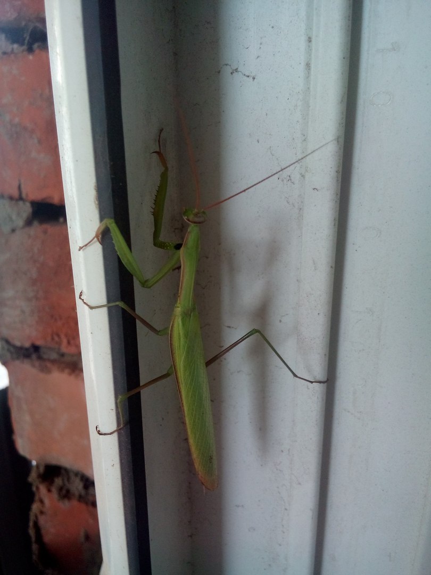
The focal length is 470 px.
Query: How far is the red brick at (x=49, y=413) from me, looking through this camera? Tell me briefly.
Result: Estimated at 25.9 cm.
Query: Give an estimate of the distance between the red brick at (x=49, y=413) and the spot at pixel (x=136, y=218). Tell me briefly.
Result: About 12.7 cm apart.
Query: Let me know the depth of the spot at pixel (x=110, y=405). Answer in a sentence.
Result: It's 20.7 cm away.
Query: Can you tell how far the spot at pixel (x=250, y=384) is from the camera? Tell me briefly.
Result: Estimated at 24.4 cm.
